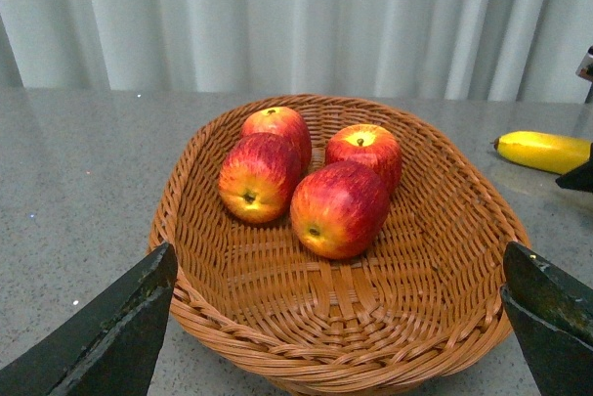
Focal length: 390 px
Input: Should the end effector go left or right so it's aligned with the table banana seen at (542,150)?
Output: right
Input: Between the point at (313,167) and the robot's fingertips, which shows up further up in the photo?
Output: the point at (313,167)
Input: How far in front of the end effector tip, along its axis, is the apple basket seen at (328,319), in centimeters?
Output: approx. 9 cm
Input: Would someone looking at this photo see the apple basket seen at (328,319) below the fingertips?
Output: yes
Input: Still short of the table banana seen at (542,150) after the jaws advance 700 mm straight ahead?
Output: no
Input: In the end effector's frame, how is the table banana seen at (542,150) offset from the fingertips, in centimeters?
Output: 27 cm right, 13 cm down and 31 cm forward
